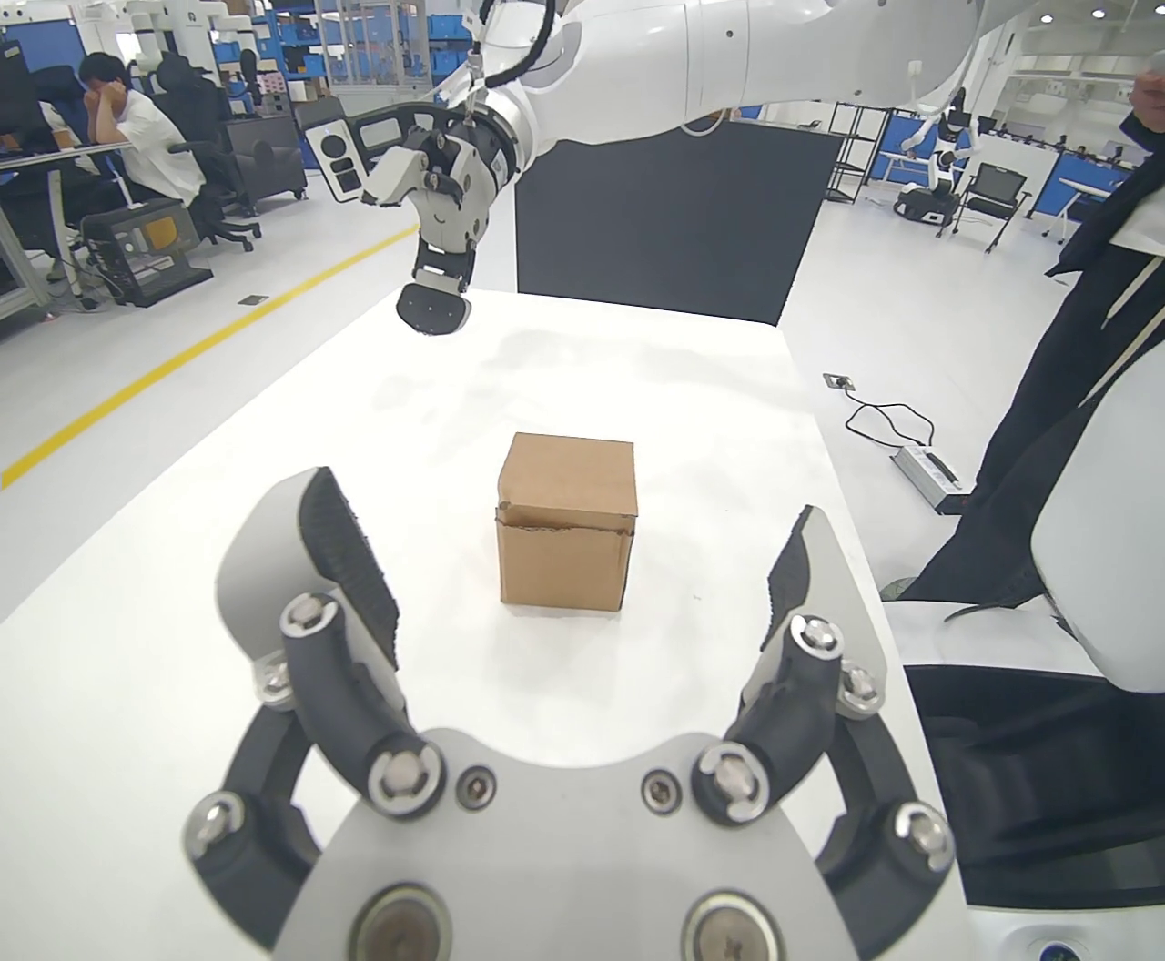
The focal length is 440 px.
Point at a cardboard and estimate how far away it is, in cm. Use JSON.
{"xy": [568, 509], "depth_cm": 22.5}
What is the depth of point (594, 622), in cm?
27.9
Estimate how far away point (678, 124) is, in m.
0.368
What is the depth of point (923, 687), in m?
0.634
